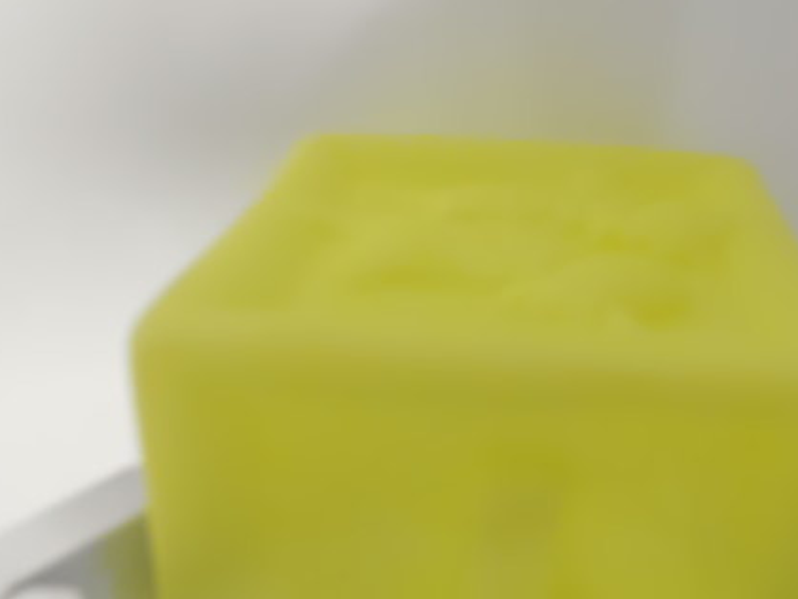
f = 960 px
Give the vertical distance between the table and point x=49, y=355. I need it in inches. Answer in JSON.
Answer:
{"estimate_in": 0.0}
